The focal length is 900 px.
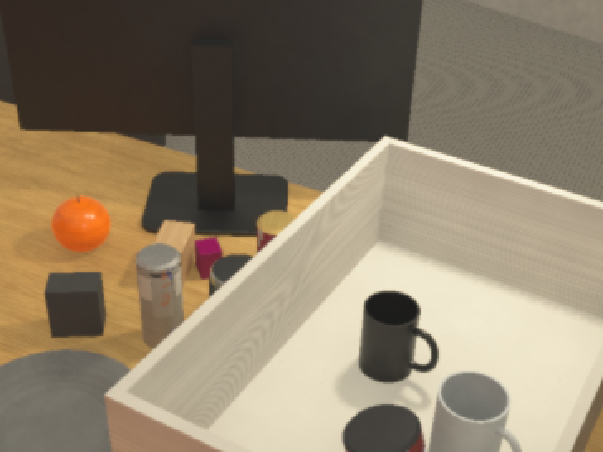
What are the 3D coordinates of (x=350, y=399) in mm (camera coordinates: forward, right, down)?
(1080, 59, 209)

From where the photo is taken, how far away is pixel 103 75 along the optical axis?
1.298 meters

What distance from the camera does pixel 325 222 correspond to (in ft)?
3.774

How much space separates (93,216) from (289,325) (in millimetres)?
334

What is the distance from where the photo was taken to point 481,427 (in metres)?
0.921

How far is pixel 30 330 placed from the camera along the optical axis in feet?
3.846

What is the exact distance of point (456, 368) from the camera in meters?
1.131

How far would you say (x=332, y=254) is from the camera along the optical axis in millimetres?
1205

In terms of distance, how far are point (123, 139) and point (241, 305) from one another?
0.672 m

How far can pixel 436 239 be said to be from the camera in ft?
4.274

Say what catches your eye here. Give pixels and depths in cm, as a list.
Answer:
- can (383, 441): 92.3 cm

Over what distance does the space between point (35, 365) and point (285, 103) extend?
509 mm

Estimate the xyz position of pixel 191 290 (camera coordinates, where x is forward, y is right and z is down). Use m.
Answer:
(1.249, -0.152, 0.089)

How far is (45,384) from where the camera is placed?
108.3 centimetres

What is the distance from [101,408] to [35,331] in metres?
0.174
